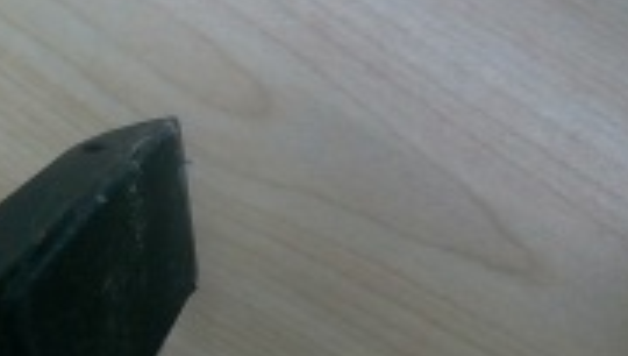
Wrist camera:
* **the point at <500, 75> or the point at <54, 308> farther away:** point at <500, 75>
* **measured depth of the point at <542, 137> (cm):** 11.5
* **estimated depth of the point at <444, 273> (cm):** 11.4
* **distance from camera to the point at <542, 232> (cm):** 11.2
